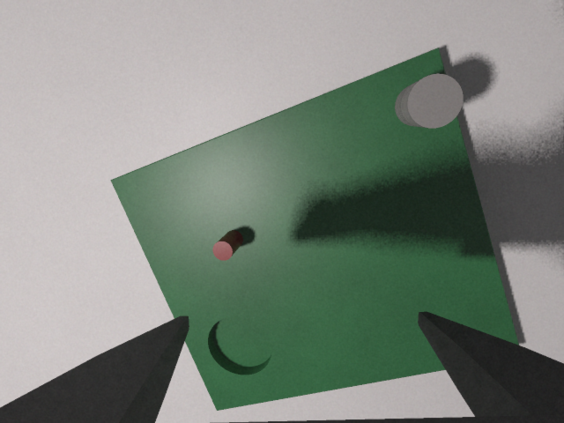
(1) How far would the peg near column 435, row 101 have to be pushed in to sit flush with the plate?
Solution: 3.6 centimetres
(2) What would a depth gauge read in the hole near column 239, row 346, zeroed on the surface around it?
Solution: 0.7 centimetres
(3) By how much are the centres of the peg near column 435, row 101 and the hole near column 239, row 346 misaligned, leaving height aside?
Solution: 15.4 centimetres
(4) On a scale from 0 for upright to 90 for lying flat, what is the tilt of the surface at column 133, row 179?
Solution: 90°
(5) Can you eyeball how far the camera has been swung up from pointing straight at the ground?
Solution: 18°
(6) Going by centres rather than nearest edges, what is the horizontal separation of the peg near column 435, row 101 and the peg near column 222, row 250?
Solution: 10.7 centimetres
